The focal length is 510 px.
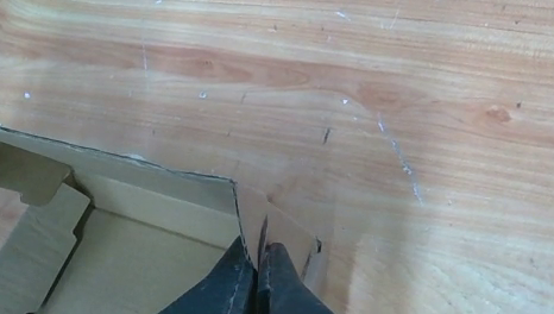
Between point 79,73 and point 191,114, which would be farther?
point 79,73

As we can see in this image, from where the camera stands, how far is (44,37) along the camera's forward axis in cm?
28.1

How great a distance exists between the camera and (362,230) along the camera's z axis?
21.6 centimetres

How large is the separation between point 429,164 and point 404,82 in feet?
0.123

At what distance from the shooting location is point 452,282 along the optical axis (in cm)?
20.3

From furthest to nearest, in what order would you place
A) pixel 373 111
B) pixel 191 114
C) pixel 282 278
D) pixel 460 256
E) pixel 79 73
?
pixel 79 73
pixel 191 114
pixel 373 111
pixel 460 256
pixel 282 278

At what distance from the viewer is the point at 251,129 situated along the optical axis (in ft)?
0.781

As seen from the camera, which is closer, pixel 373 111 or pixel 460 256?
pixel 460 256

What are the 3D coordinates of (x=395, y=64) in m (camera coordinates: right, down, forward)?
(0.052, -0.040, 0.224)

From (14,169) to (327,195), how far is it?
0.420 feet

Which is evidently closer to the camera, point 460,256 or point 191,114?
point 460,256

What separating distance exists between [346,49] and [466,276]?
11.0cm

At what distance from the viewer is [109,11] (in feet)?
0.891

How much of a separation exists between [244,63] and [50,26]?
0.117m

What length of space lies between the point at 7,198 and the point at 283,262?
0.211 metres

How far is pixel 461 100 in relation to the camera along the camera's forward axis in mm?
214

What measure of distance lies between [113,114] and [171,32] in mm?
51

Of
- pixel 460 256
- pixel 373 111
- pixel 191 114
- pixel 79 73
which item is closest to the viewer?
pixel 460 256

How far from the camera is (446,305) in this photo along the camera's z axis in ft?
0.662

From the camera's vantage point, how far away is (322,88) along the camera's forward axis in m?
0.232

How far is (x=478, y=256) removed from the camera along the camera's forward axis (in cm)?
20.2

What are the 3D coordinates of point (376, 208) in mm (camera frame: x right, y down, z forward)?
(42, 22, 216)

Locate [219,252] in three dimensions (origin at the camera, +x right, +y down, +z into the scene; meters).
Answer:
(-0.026, 0.044, 0.233)
